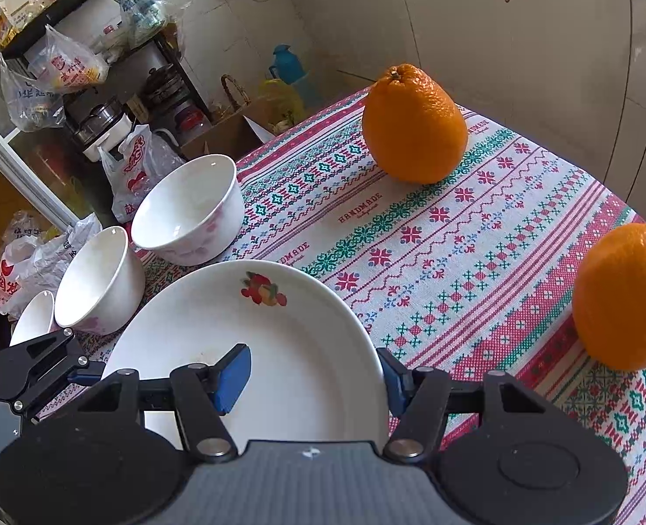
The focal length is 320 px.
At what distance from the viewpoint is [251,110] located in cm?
101.2

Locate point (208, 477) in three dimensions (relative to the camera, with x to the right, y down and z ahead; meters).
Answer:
(-0.020, 0.037, 0.045)

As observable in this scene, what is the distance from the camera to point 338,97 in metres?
1.553

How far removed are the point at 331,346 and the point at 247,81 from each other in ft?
5.767

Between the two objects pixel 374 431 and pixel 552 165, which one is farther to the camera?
pixel 552 165

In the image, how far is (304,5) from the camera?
127.6 cm

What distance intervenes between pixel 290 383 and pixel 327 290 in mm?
49

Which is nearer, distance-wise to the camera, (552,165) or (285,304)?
(285,304)

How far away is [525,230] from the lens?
7.84 inches

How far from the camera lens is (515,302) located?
0.576 ft

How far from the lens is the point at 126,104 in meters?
1.106

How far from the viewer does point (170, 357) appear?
17.3cm

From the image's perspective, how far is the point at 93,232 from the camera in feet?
2.419

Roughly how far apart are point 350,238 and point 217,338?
0.121 meters

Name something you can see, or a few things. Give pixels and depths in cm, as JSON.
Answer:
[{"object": "plate", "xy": [278, 349], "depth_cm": 16.0}]

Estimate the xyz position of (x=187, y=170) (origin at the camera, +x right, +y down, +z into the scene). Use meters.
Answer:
(-0.131, -0.091, 0.291)

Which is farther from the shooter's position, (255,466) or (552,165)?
(552,165)

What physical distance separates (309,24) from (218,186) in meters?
1.638
